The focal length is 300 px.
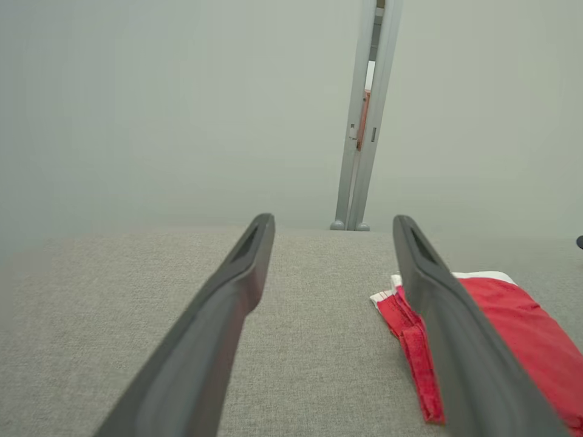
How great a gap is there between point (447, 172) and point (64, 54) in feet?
3.07

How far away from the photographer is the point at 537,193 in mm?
796

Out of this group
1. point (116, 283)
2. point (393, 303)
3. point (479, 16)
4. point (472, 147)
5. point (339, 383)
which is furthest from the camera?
point (472, 147)

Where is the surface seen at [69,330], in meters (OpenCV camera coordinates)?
(-0.203, 0.103, 0.289)

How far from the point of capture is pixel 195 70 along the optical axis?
659 millimetres

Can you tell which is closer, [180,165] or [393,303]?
[393,303]

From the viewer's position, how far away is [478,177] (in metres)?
0.77

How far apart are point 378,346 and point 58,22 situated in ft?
2.74

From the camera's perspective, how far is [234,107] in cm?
69.3

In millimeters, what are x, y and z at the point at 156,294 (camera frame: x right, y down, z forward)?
(-144, 81, 335)

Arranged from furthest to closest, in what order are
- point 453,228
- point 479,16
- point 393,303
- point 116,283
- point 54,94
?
1. point 453,228
2. point 54,94
3. point 479,16
4. point 116,283
5. point 393,303

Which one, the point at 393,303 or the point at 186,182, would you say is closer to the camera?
the point at 393,303

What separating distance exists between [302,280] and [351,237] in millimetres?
161

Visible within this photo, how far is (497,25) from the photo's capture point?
613 millimetres

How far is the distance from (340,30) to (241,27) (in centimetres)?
21.5

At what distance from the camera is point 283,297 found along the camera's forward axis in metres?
0.33

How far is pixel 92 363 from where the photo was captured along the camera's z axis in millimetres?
259

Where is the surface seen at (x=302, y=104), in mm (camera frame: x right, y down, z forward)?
(26, -271, 692)

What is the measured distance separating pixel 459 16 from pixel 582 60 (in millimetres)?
368

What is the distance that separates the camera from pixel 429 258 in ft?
0.29

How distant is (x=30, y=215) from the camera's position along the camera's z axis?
79.3cm

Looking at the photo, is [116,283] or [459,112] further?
[459,112]

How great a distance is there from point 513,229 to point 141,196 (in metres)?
1.07
